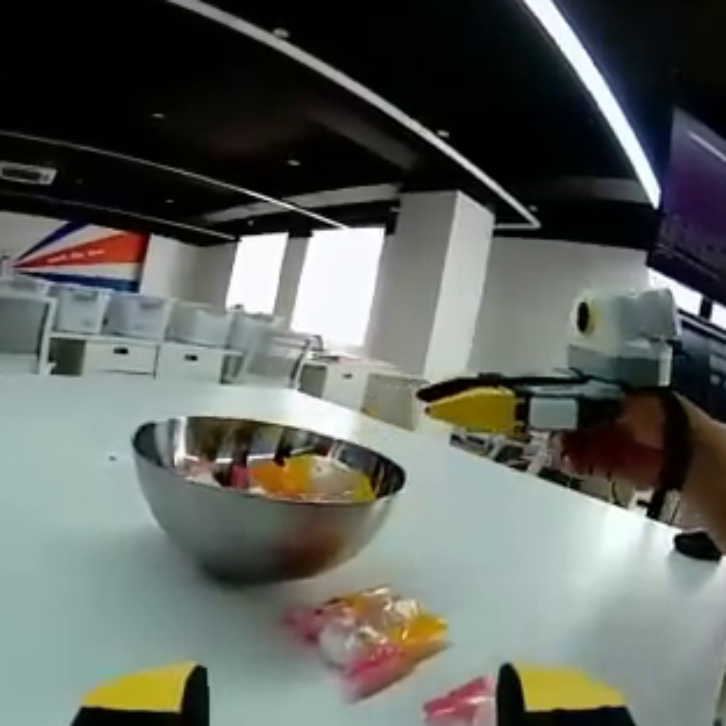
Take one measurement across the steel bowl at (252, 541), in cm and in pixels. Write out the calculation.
True size ≈ 15.2 cm
Edges: (143, 493), (386, 513)
Apparent size = √((386 − 143)² + (513 − 493)²) = 244 px
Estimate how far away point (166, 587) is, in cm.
30.0
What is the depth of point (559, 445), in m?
0.34
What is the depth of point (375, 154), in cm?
400.4
